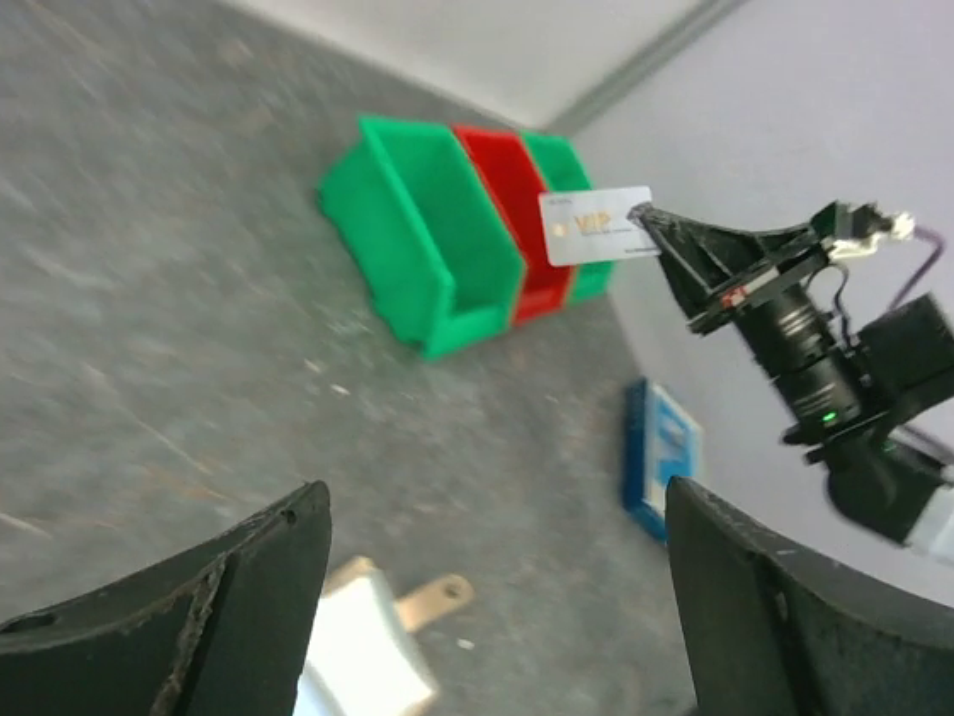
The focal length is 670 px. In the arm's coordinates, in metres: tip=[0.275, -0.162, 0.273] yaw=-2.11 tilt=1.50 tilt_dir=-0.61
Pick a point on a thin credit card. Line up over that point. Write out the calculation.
Thin credit card: at (587, 228)
Spot straight below the gripper: (89, 686)
Offset right in the image ≈ 0.207 m
Offset up in the image ≈ 0.358 m
Image right, in the arm's axes = (cos(yaw), sin(yaw)) = (cos(-2.11), sin(-2.11)) = (-0.513, -0.858)
Image up, in the arm's axes = (-sin(yaw), cos(yaw)) = (0.858, -0.513)
Move = offset right · image right + offset up · image up = 0.207 · (-0.513, -0.858) + 0.358 · (0.858, -0.513) = (0.201, -0.361) m
New position = tip + move = (0.275, -0.162) + (0.201, -0.361) = (0.476, -0.523) m
Length of the move = √(0.201² + (-0.361)²) = 0.413 m
Lined up already (within 0.02 m)? 0.413 ≥ 0.02, so no
